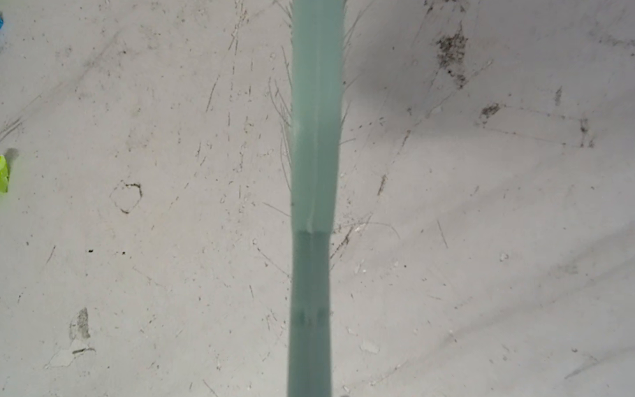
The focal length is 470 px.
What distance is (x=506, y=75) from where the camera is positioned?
23.8 cm

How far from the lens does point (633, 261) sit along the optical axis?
22.3cm

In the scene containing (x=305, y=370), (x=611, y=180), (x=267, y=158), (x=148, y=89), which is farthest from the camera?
(x=148, y=89)

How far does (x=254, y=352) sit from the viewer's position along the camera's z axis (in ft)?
0.911

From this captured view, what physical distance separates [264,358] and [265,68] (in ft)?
0.519

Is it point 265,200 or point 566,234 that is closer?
point 566,234

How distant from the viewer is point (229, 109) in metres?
0.283

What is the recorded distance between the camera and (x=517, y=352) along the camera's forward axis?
23.7 cm

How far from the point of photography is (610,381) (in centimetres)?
22.6

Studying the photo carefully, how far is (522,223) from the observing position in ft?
0.775

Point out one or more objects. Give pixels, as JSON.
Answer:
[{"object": "green brush", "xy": [316, 49]}]

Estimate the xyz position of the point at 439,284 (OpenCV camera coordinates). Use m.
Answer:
(0.062, 0.040, 0.247)

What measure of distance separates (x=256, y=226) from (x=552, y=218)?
0.156 m

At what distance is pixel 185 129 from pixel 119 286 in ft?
0.344

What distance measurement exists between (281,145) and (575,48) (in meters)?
0.158

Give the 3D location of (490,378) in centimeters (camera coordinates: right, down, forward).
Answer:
(8.4, 8.2, 24.1)

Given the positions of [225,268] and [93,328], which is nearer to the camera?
[225,268]

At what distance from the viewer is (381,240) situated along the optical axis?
256 millimetres
